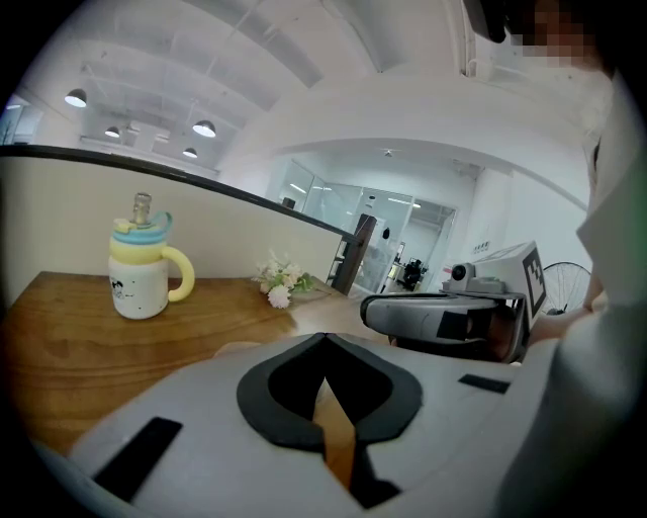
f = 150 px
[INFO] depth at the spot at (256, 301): 0.4 m
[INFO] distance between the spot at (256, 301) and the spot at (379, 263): 3.2 m
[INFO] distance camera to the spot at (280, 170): 2.9 m
